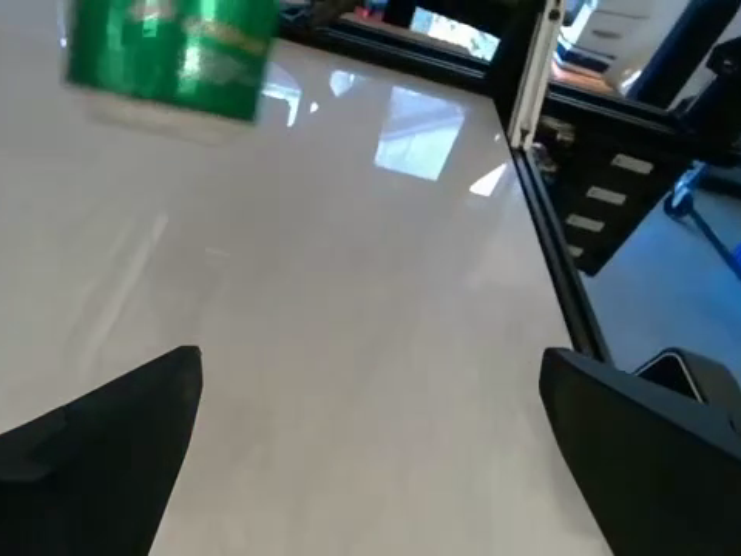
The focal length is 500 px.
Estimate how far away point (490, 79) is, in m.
0.542
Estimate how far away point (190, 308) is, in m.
0.243
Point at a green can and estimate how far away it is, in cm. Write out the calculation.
Pixel: (175, 53)
Edge pixels: (68, 60), (266, 60)
Size in pixels = 266 - 68 = 198 px
Actual size ≈ 5.7 cm
Distance from the camera = focal length * actual size / size in pixels = 500 * 5.7 / 198 = 14.4 cm
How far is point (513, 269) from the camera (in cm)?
32.6
